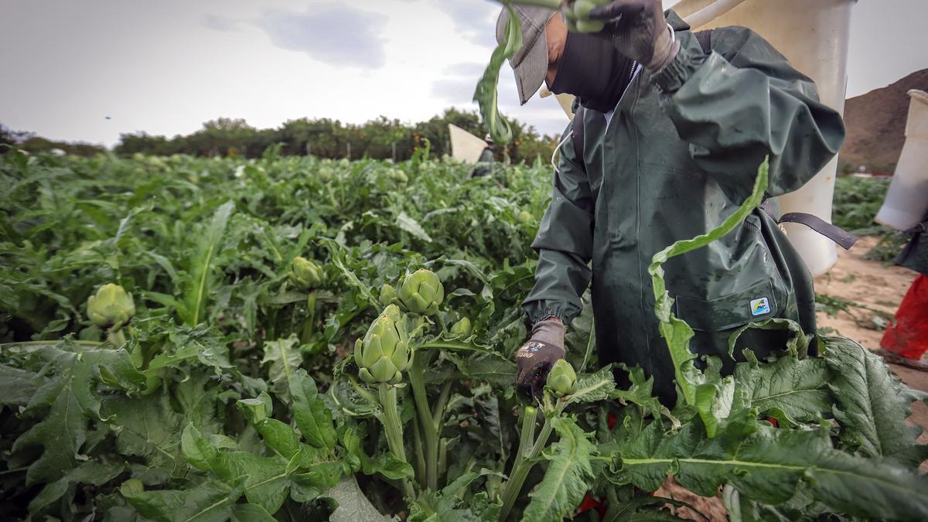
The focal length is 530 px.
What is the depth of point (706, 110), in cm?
81.9
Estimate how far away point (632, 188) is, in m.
1.05
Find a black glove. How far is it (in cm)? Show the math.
Location: (539, 356)
Opposite edges: (523, 391), (555, 319)
Apparent span = √((555 - 523)² + (391 - 319)²) = 79 px
Physical span ≈ 14.9 cm
Distance = focal length · physical span / apparent span = 530 · 14.9 / 79 = 100.0 cm
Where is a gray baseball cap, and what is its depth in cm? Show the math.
Location: (530, 49)
Opposite edges: (524, 104), (526, 5)
Apparent span = √((526 - 524)² + (104 - 5)²) = 99 px
Physical span ≈ 18.7 cm
Distance = focal length · physical span / apparent span = 530 · 18.7 / 99 = 100.1 cm
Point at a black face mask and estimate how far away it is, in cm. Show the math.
Location: (592, 72)
Opposite edges: (564, 47), (621, 97)
Apparent span = √((621 - 564)² + (97 - 47)²) = 76 px
Physical span ≈ 14.6 cm
Distance = focal length · physical span / apparent span = 530 · 14.6 / 76 = 101.8 cm
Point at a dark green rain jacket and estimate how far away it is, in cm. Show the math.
Location: (686, 198)
Opposite edges: (602, 363), (769, 45)
Apparent span = √((769 - 602)² + (363 - 45)²) = 359 px
Physical span ≈ 68.9 cm
Distance = focal length · physical span / apparent span = 530 · 68.9 / 359 = 101.7 cm
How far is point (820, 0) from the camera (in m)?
1.10
